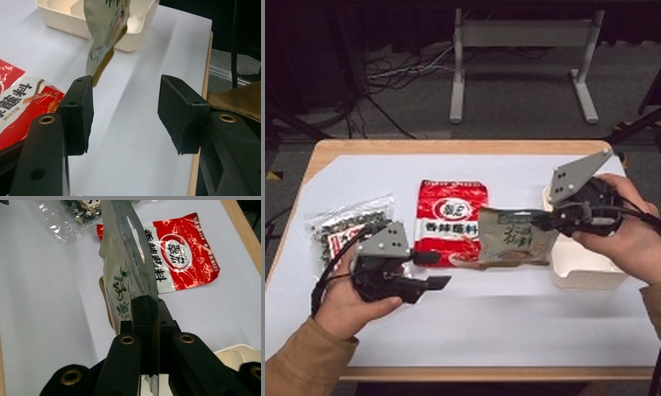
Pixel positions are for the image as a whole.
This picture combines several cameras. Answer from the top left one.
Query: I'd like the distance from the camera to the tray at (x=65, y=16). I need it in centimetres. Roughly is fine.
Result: 32 cm
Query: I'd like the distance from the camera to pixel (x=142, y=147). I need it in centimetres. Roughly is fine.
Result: 25 cm
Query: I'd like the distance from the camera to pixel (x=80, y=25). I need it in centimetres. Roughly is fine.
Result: 33 cm
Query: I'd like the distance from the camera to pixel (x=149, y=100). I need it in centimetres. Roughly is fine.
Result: 30 cm
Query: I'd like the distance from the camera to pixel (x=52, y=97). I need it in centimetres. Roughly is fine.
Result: 25 cm
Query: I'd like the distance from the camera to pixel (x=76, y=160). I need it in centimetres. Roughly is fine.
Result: 22 cm
